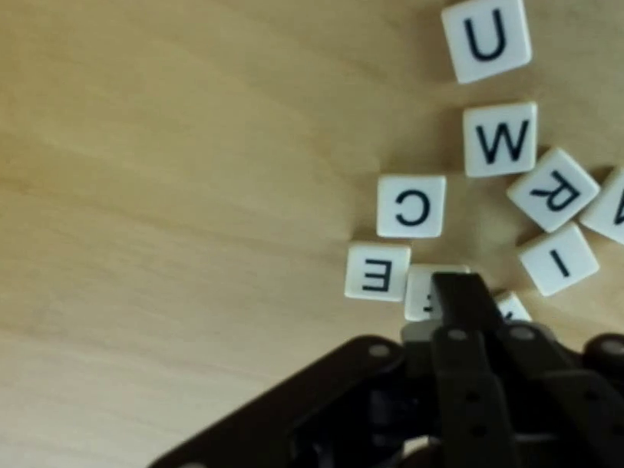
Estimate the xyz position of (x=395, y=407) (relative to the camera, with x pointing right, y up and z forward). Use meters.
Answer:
(0.018, -0.038, 0.121)

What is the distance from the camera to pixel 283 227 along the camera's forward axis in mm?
167

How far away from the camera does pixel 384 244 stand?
0.547ft

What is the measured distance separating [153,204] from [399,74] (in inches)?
3.11

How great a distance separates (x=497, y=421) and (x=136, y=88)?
0.120 m

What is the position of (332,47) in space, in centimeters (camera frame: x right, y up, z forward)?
(0.5, 4.7, 14.2)

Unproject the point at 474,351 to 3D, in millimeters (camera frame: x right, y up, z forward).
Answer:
(35, -25, 117)

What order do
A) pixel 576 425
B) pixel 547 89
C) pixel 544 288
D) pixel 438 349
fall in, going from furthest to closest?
pixel 544 288 > pixel 547 89 > pixel 438 349 > pixel 576 425

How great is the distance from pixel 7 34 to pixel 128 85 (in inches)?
1.20

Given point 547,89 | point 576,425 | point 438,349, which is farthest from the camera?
point 547,89

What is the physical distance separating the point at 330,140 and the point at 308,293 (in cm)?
5.0

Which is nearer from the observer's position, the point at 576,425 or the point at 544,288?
the point at 576,425

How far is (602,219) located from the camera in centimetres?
15.3

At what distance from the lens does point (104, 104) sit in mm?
155

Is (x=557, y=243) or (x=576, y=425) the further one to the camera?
(x=557, y=243)

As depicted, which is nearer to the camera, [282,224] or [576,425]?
[576,425]

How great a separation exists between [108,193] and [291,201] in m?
0.052

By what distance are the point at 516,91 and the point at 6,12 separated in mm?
129

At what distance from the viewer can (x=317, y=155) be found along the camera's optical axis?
15.6cm

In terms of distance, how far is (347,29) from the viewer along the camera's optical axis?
5.49 inches

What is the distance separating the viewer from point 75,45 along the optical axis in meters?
0.148

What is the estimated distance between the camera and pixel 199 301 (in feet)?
0.597

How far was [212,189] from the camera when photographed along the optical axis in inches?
6.43
